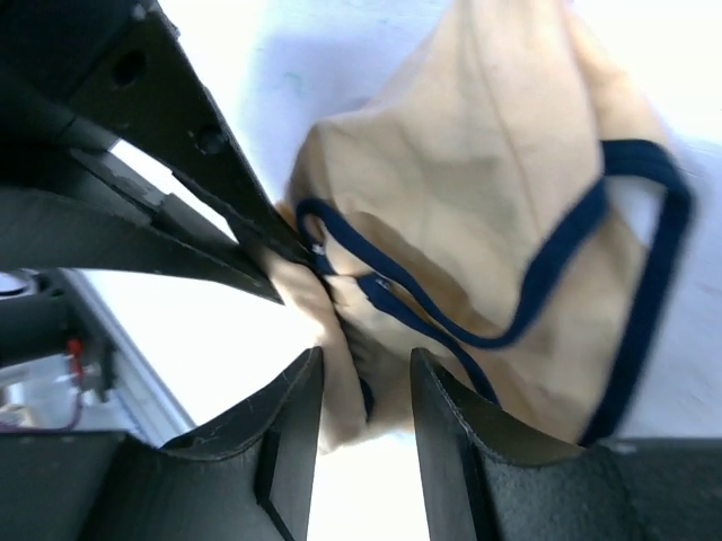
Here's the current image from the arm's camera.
Seen from the camera, the spot at (262, 276) lies at a depth of 155mm.
In this image, the depth of the spot at (190, 405) is roughly 294mm.
The z-distance from the camera to the spot at (103, 165) is 122mm.
The spot at (112, 28) is at a depth of 65mm.
The depth of the spot at (34, 27) is 61mm.
Comparing the spot at (252, 452) and the spot at (503, 223), the more distant object is the spot at (503, 223).
The real-world distance between the spot at (190, 405) and the spot at (112, 28) is approximately 273mm.
